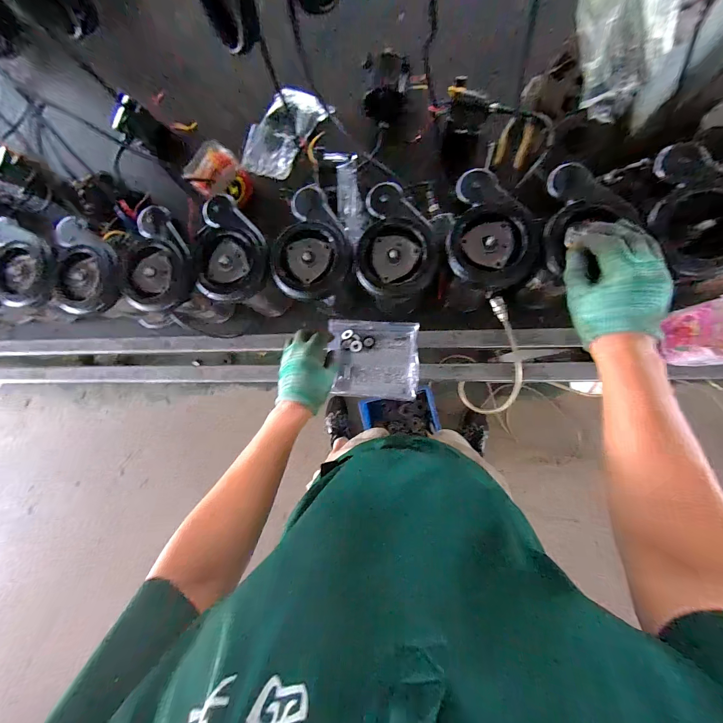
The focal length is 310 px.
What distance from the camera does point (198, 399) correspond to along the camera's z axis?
1.50 m

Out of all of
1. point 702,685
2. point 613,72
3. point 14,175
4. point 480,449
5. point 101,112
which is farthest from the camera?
point 480,449

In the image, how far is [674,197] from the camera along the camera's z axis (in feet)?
1.25

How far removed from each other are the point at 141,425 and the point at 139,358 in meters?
0.36

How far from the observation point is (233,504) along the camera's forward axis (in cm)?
39.2

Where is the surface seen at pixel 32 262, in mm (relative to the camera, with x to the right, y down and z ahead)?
(-592, -178, 555)

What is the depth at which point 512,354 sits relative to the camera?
0.57m

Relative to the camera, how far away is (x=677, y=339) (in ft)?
1.55

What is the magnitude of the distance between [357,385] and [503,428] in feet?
3.04

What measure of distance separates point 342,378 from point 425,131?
51.5 cm

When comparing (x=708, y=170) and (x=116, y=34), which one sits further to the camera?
(x=116, y=34)

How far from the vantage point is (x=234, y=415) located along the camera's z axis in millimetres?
1581

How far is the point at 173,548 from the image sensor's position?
0.34 m

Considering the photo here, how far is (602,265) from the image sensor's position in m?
0.34

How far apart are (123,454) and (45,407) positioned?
0.43 m

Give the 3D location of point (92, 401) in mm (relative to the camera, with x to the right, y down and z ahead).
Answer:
(-1338, 198, 1534)

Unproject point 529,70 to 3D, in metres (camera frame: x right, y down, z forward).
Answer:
(0.311, -0.540, 0.571)

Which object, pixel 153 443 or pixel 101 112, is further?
pixel 153 443

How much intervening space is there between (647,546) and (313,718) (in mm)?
348

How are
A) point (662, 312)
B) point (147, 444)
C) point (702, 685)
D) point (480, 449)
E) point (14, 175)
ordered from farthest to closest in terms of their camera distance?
1. point (147, 444)
2. point (480, 449)
3. point (14, 175)
4. point (662, 312)
5. point (702, 685)

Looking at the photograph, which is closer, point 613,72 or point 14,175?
point 613,72

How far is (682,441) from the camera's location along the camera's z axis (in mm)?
309

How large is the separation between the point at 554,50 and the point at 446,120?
0.713 ft
